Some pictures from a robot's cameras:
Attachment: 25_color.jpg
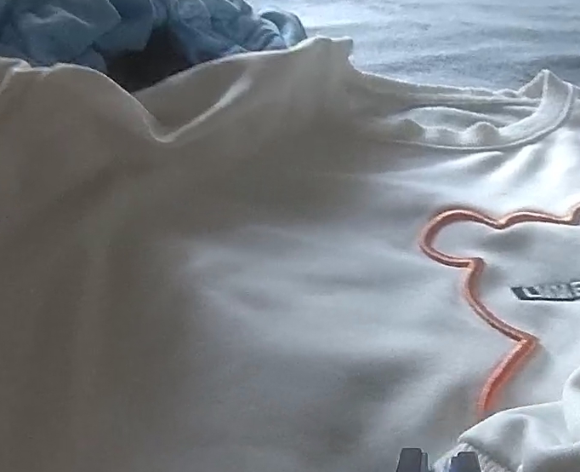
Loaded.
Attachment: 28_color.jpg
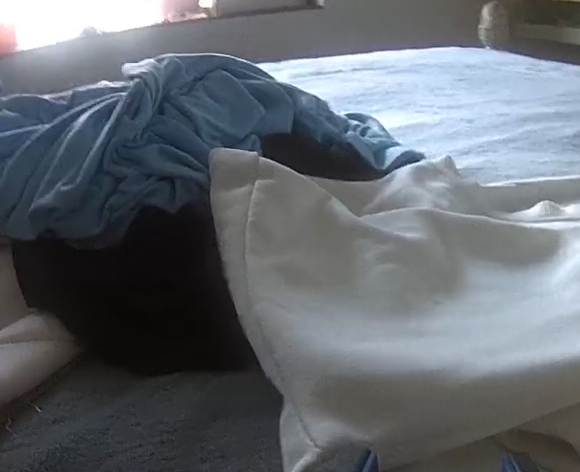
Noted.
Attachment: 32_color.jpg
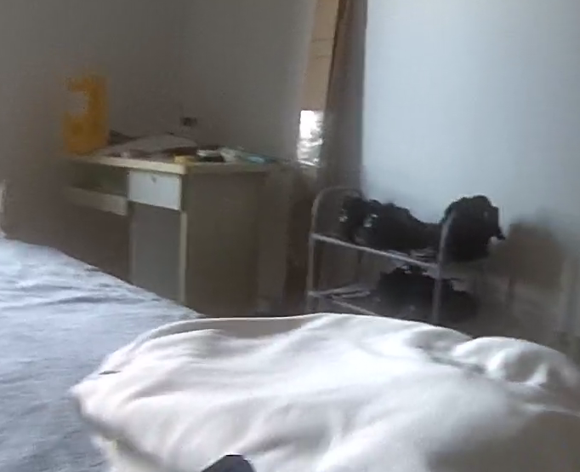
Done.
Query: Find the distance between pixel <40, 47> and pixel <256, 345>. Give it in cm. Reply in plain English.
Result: The distance of pixel <40, 47> from pixel <256, 345> is about 207.3 centimeters.
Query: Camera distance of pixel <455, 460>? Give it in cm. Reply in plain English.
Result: Pixel <455, 460> sits 21.6 centimeters from the camera.
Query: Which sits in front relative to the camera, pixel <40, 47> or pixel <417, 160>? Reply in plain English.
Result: Between pixel <40, 47> and pixel <417, 160>, the one more in the foreground is pixel <417, 160>.
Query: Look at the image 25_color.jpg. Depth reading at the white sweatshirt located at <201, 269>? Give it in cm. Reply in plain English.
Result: Measured from the camera, the white sweatshirt located at <201, 269> is 24.0 centimeters away.
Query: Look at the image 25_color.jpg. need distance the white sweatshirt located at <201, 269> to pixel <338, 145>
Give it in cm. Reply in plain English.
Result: From the white sweatshirt located at <201, 269> to pixel <338, 145> it is 13.3 centimeters.
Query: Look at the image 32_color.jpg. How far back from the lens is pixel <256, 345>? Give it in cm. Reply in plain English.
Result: Pixel <256, 345> sits 37.7 centimeters from the camera.
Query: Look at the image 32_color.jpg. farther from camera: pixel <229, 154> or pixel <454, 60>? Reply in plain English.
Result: Between pixel <229, 154> and pixel <454, 60>, the greater distance from the camera belongs to pixel <229, 154>.
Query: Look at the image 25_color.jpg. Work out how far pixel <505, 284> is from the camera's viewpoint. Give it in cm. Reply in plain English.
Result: The z-distance from the camera to pixel <505, 284> is 23.5 centimeters.
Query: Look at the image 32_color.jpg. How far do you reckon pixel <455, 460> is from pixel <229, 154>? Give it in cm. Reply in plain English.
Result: From pixel <455, 460> to pixel <229, 154> it is 175.9 centimeters.
